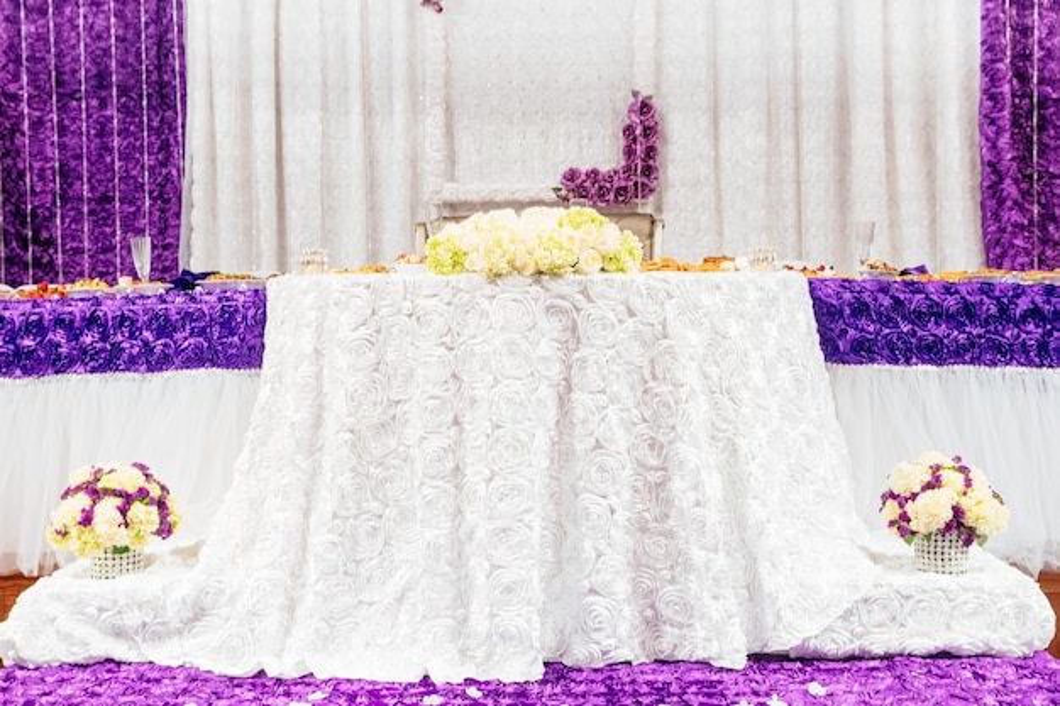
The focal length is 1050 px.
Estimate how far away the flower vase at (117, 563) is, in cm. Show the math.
Opposite edges: (89, 569), (144, 555)
Real span: about 13.0 cm
Span in the image = sqrt((144 - 89)^2 + (569 - 555)^2) = 57 px
Depth = focal length * real span / span in the image = 1050 * 13.0 / 57 = 239.5 cm
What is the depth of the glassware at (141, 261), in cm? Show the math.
Opposite edges: (140, 235), (142, 282)
Real span: about 13.8 cm
Span in the image = sqrt((142 - 140)^2 + (282 - 235)^2) = 47 px
Depth = focal length * real span / span in the image = 1050 * 13.8 / 47 = 308.3 cm
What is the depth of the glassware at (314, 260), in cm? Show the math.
Opposite edges: (299, 261), (329, 261)
Real span: about 8.2 cm
Span in the image = 329 - 299 = 30 px
Depth = focal length * real span / span in the image = 1050 * 8.2 / 30 = 287.0 cm
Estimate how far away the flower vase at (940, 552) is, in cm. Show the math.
Opposite edges: (913, 554), (969, 554)
Real span: about 12.6 cm
Span in the image = 969 - 913 = 56 px
Depth = focal length * real span / span in the image = 1050 * 12.6 / 56 = 236.2 cm
